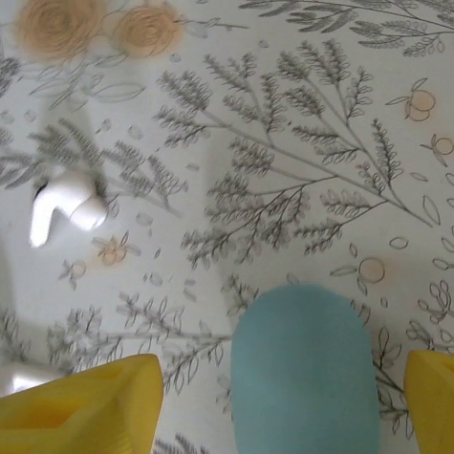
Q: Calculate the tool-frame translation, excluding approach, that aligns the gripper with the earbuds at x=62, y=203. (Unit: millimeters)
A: left by 78, up by 24
